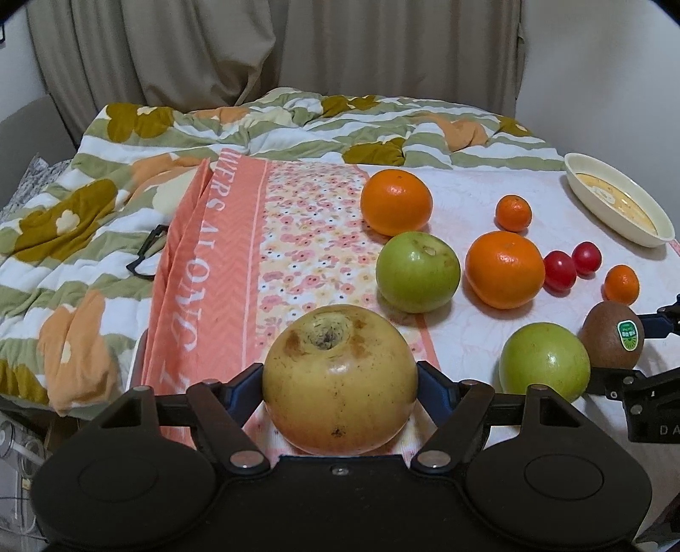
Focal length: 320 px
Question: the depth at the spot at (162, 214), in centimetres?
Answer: Estimated at 57.4 centimetres.

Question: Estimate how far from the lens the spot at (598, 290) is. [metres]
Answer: Close to 0.218 metres.

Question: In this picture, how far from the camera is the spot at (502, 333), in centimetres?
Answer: That's 19.5 centimetres.

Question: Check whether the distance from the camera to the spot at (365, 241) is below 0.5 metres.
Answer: Yes.

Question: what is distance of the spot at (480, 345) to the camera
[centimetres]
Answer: Somewhere near 19.1 centimetres.

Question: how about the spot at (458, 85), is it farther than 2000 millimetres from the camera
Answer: No.

